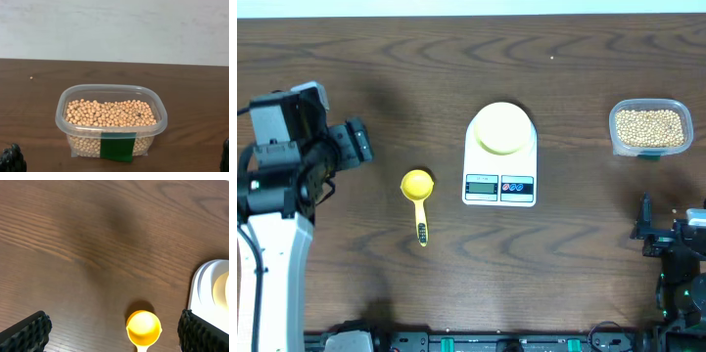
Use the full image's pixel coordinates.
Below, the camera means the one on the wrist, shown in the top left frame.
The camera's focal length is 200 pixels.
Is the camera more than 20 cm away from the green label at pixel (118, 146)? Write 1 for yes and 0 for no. 1
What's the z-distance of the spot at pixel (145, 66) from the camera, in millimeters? 610 mm
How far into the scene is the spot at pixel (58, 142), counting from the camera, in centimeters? 31.5 cm
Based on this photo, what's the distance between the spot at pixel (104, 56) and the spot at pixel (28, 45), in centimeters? 22.2 cm
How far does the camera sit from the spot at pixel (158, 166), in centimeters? 28.6 cm
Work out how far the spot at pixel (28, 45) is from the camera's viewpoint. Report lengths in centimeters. 57.5 cm
